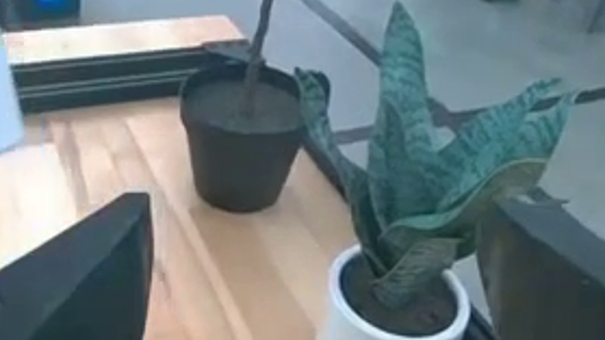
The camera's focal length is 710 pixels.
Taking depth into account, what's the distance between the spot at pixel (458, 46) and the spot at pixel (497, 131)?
About 106 in.
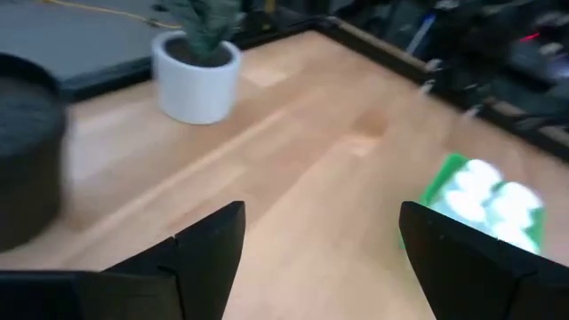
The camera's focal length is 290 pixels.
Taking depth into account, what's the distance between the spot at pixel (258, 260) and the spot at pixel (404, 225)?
About 7 in.
